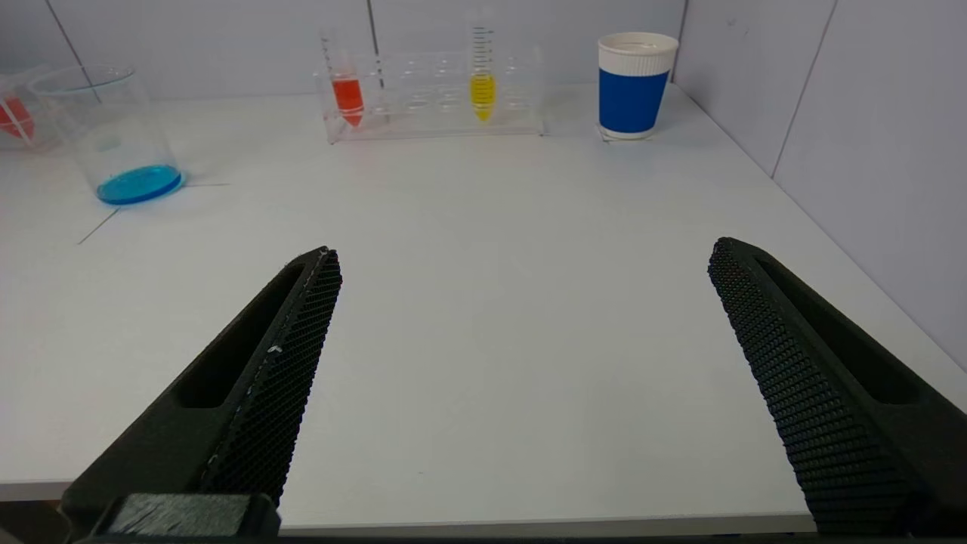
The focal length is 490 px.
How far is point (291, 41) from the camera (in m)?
0.638
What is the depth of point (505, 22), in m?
0.627
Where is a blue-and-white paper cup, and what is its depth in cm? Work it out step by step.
Pixel: (636, 54)
Edge pixels: (638, 32), (638, 138)
Span in pixels = 138 - 32 = 106 px
Real span ~ 10.7 cm
Distance from the camera = focal length * real span / span in pixels = 490 * 10.7 / 106 = 49.5 cm
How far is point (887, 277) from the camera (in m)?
0.318
